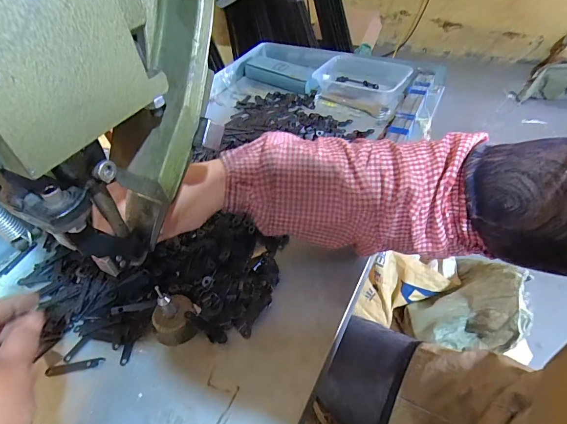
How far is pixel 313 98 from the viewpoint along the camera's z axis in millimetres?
657

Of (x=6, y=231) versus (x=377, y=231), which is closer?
(x=6, y=231)

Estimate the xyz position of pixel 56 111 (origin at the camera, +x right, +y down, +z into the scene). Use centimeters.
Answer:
(-10.2, -4.5, 15.9)

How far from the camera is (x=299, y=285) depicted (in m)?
0.373

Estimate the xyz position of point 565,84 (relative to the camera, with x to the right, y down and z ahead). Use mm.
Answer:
(1654, -747, 2027)

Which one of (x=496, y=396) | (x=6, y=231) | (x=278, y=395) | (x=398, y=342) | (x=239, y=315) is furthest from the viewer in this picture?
(x=398, y=342)

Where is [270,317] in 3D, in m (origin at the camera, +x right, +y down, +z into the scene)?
(-0.013, 0.105, 0.352)

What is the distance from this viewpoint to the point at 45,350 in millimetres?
352

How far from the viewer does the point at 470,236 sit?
12.09 inches

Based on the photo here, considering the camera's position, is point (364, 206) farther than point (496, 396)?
No

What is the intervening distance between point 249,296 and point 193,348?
72 millimetres

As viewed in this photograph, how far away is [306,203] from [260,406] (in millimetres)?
178

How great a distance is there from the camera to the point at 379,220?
328 mm

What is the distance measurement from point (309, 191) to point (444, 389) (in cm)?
34.0

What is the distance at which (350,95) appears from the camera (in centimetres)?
64.5

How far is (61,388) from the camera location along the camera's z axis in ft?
1.069

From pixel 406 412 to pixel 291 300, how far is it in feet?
0.826

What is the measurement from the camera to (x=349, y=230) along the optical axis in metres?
0.332

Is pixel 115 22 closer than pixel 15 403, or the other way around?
pixel 115 22

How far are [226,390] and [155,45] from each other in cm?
27.8

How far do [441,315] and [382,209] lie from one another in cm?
65.8

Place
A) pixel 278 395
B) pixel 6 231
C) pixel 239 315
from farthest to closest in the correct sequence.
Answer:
pixel 239 315 → pixel 278 395 → pixel 6 231

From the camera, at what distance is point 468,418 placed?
42.4 centimetres
